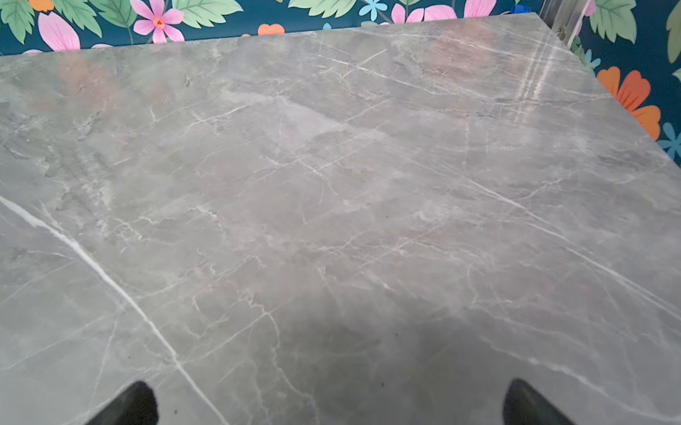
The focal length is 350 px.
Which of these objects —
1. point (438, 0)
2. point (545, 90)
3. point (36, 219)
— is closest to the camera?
point (36, 219)

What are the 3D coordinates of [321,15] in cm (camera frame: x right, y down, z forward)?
(-2.2, -21.7, 40.1)

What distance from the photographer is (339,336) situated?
0.184 meters

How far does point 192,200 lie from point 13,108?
0.761 feet

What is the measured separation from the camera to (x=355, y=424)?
0.160 metres

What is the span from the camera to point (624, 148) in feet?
0.857

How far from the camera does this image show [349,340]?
0.182 meters

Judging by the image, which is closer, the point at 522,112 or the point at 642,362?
the point at 642,362

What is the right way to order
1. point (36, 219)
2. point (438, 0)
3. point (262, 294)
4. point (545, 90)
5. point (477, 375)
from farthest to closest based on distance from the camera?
point (438, 0), point (545, 90), point (36, 219), point (262, 294), point (477, 375)

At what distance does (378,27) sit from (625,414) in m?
0.355

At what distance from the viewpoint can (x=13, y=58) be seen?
1.187 feet

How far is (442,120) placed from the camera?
28.5cm

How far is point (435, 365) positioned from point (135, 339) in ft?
0.509

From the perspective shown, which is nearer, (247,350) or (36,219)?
(247,350)

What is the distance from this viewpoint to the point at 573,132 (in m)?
0.272

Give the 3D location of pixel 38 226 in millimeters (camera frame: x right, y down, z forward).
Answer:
(-205, 8, 228)

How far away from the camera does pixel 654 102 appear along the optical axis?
12.94 inches

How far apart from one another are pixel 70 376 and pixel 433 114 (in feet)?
0.938

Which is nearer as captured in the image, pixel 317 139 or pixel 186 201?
pixel 186 201

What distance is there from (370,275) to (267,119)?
6.30 inches

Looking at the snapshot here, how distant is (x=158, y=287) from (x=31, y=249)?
96 millimetres

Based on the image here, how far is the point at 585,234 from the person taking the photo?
0.716ft

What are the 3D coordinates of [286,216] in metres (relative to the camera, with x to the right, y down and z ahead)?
(-0.036, 0.002, 0.230)
